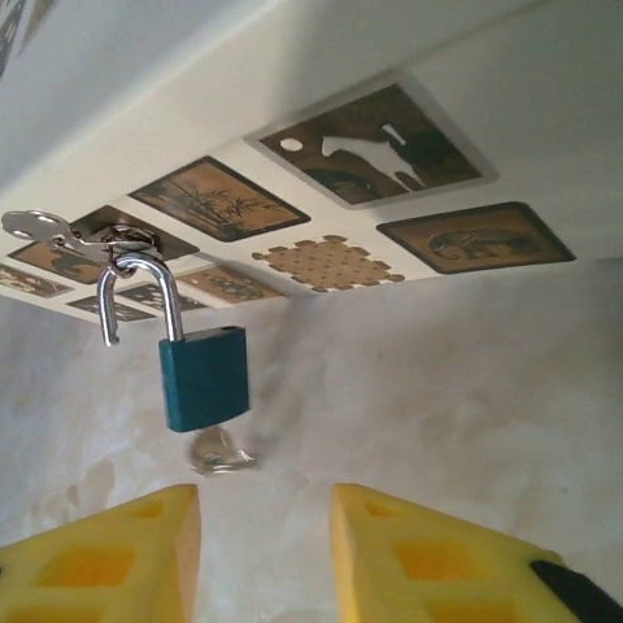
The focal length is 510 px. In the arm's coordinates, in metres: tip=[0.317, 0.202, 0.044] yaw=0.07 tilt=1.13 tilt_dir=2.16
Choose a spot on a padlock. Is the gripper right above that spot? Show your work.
Padlock: pixel (203, 377)
Spot straight below the gripper: (376, 519)
Offset right in the image ≈ -0.030 m
Offset up in the image ≈ 0.035 m
Image right, in the arm's axes = (cos(yaw), sin(yaw)) = (cos(0.07), sin(0.07)) = (0.998, 0.070)
Image up, in the arm's axes = (-sin(yaw), cos(yaw)) = (-0.070, 0.998)
Move = offset right × image right + offset up × image up = -0.030 × (0.998, 0.070) + 0.035 × (-0.070, 0.998) = (-0.032, 0.033) m
New position = tip + move = (0.317, 0.202) + (-0.032, 0.033) = (0.285, 0.235) m
Distance to move = √((-0.032)² + 0.033²) = 0.046 m
Lined up (within 0.02 m)? 0.046 ≥ 0.02, so no
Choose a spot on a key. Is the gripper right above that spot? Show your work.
Key: pixel (217, 451)
Spot straight below the gripper: (376, 519)
Offset right in the image ≈ -0.051 m
Offset up in the image ≈ 0.023 m
Image right, in the arm's axes = (cos(yaw), sin(yaw)) = (cos(0.07), sin(0.07)) = (0.998, 0.070)
Image up, in the arm's axes = (-sin(yaw), cos(yaw)) = (-0.070, 0.998)
Move = offset right × image right + offset up × image up = -0.051 × (0.998, 0.070) + 0.023 × (-0.070, 0.998) = (-0.053, 0.019) m
New position = tip + move = (0.317, 0.202) + (-0.053, 0.019) = (0.264, 0.221) m
Distance to move = √((-0.053)² + 0.019²) = 0.056 m
Lined up (within 0.02 m)? 0.056 ≥ 0.02, so no
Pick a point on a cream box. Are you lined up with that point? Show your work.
Cream box: pixel (236, 91)
Spot straight below the gripper: (376, 519)
Offset right in the image ≈ 0.034 m (measured in the arm's xy plane; from this camera angle, the point appears left of the landing spot)
Offset up in the image ≈ 0.049 m
Image right, in the arm's axes = (cos(yaw), sin(yaw)) = (cos(0.07), sin(0.07)) = (0.998, 0.070)
Image up, in the arm's axes = (-sin(yaw), cos(yaw)) = (-0.070, 0.998)
Move = offset right × image right + offset up × image up = 0.034 × (0.998, 0.070) + 0.049 × (-0.070, 0.998) = (0.031, 0.051) m
New position = tip + move = (0.317, 0.202) + (0.031, 0.051) = (0.348, 0.253) m
Distance to move = √(0.031² + 0.051²) = 0.060 m
Lined up (within 0.02 m)? 0.060 ≥ 0.02, so no
